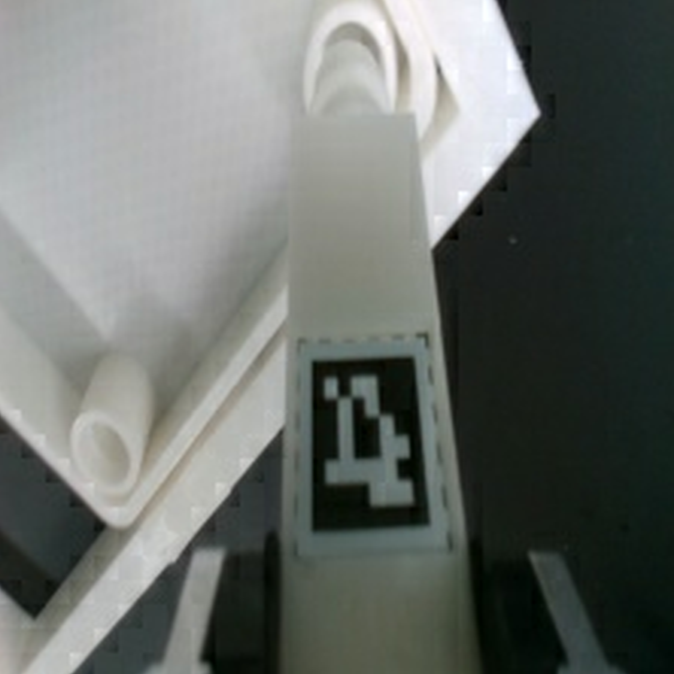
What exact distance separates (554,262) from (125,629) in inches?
12.16

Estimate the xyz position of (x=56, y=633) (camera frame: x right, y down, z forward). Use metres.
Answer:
(-0.171, 0.102, 0.296)

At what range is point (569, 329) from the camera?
23.8 cm

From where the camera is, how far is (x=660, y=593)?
0.307m

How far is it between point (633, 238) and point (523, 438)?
0.080 meters

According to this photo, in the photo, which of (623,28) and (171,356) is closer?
(623,28)

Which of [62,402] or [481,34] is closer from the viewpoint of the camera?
[481,34]

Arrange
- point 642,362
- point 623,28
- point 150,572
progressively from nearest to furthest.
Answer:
1. point 623,28
2. point 642,362
3. point 150,572

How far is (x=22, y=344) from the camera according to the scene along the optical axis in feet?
0.817

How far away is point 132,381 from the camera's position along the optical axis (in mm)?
248

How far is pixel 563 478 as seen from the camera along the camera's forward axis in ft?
0.900

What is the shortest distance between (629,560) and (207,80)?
0.947 ft

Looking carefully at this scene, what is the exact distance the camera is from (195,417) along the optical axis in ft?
0.755

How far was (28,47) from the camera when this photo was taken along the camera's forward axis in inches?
7.77

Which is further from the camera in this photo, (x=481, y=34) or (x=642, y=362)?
(x=642, y=362)

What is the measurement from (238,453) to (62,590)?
0.571ft

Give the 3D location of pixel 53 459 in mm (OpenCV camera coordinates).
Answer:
(-144, 35, 245)

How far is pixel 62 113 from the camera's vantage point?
0.207 meters

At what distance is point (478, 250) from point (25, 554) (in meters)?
0.306

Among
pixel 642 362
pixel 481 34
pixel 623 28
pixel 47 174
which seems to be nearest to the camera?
pixel 481 34

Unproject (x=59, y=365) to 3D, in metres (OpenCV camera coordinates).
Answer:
(-0.147, 0.009, 0.257)

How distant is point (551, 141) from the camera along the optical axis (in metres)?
0.204
